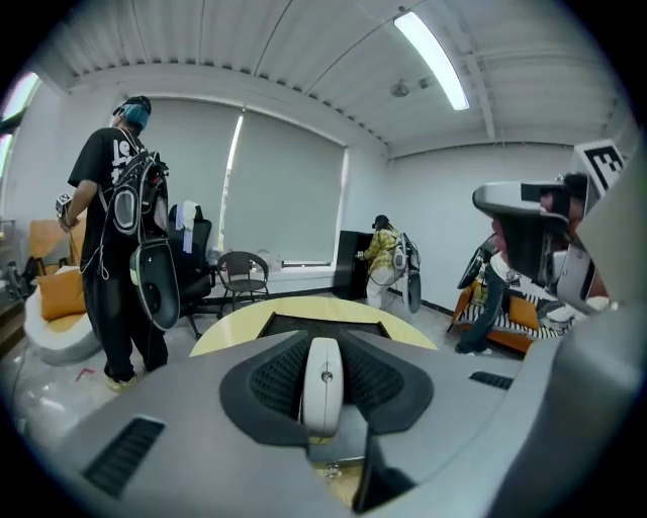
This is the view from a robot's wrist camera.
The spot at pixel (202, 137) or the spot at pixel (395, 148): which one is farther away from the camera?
The spot at pixel (395, 148).
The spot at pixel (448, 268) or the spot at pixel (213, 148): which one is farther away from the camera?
The spot at pixel (448, 268).
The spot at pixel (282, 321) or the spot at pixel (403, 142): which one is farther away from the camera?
The spot at pixel (403, 142).
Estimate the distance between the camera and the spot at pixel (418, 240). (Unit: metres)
2.90 m.
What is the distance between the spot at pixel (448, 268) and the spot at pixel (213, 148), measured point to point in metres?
4.30 m.
